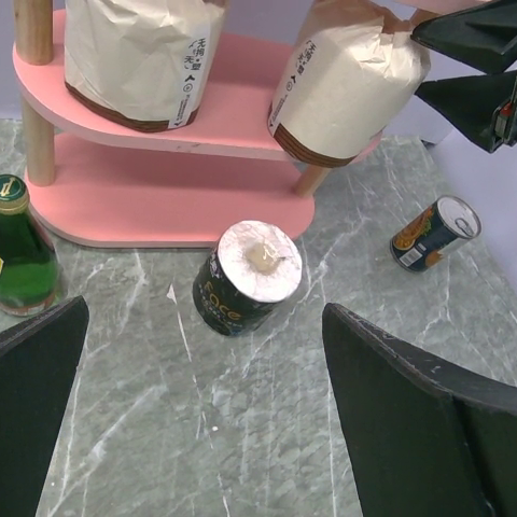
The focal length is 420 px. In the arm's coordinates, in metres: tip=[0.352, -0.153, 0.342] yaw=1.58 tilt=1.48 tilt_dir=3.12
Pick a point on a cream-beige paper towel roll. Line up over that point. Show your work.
Cream-beige paper towel roll: pixel (355, 69)
Going straight down, the gripper lands at: (107, 457)
Offset right in the picture ≈ 0.122 m
Offset up in the picture ≈ 0.242 m
Picture right, in the arm's axes = (cos(yaw), sin(yaw)) = (cos(1.58), sin(1.58)) = (-0.009, 1.000)
Picture up, in the arm's axes = (-sin(yaw), cos(yaw)) = (-1.000, -0.009)
Move = offset right × picture right + offset up × picture up = 0.122 × (-0.009, 1.000) + 0.242 × (-1.000, -0.009) = (-0.243, 0.120) m
Target = tip + move = (0.352, -0.153) + (-0.243, 0.120) = (0.109, -0.033) m
Length of the move = √((-0.243)² + 0.120²) = 0.271 m
Lined up before moving (within 0.02 m)? 0.271 ≥ 0.02, so no
